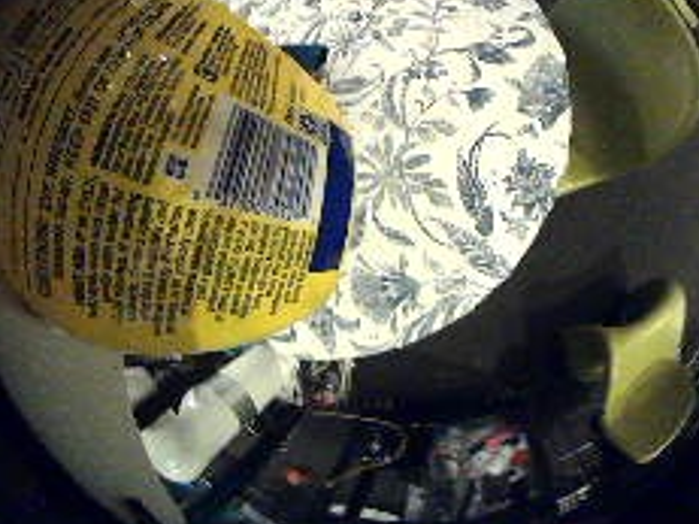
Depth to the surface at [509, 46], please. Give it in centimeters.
16.1 cm
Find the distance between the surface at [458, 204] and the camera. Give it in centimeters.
24.5 cm
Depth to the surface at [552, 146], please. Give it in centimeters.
18.7 cm
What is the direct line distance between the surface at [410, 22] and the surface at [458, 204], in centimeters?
27.3 cm
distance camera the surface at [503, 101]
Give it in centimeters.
19.2 cm
